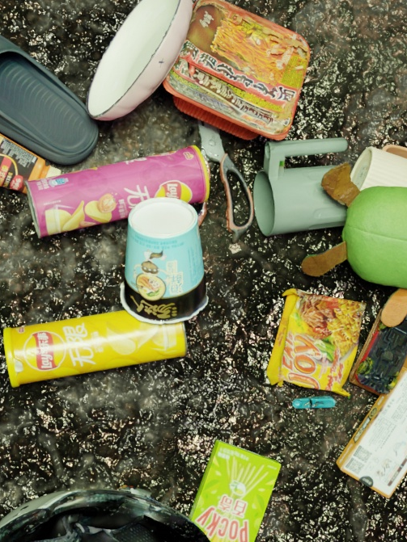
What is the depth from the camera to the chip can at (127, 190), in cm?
88.8
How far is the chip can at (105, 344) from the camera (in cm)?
89.6
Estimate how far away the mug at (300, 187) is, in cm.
92.6
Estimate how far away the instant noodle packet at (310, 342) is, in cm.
94.5
